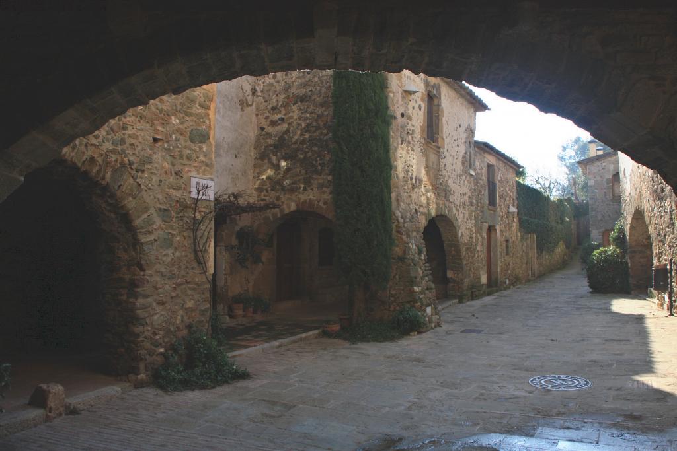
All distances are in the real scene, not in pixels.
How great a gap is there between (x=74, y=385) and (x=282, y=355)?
309 cm

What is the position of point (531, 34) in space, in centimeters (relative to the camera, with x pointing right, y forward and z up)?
(107, 277, 107)

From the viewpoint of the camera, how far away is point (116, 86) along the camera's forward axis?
306cm

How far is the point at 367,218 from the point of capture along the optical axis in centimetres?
993

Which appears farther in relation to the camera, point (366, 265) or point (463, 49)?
point (366, 265)

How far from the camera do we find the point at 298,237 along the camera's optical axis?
13.9 meters

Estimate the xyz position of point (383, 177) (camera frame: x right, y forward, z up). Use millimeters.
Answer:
(917, 10102, 977)

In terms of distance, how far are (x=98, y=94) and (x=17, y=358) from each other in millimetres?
5732

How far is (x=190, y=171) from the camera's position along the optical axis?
6.66 metres

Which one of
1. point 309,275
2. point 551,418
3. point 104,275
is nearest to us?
point 551,418

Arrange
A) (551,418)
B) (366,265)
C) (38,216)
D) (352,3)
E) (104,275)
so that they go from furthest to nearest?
(366,265) > (38,216) > (104,275) > (551,418) > (352,3)

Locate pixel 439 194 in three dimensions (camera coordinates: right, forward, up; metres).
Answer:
(2.71, 13.43, 0.84)

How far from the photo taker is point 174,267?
6344mm

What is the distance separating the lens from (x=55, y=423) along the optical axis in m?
4.73

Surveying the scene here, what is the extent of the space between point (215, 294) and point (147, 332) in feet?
15.9

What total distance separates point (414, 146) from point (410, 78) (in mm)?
1585

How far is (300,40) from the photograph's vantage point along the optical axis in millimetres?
2926

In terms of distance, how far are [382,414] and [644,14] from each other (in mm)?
4067

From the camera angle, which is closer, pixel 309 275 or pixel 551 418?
pixel 551 418

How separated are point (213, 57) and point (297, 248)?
1105 cm

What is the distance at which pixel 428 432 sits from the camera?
4512mm

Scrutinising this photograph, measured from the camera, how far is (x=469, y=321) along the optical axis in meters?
11.6

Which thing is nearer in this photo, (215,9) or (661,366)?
(215,9)
